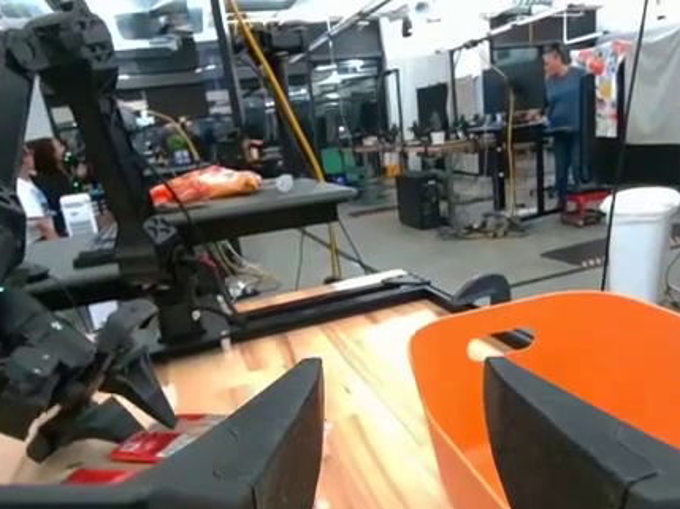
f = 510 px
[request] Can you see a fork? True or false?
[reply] False
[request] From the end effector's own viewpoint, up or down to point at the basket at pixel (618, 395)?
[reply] down
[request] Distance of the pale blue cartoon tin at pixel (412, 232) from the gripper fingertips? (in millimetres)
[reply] No pale blue cartoon tin visible
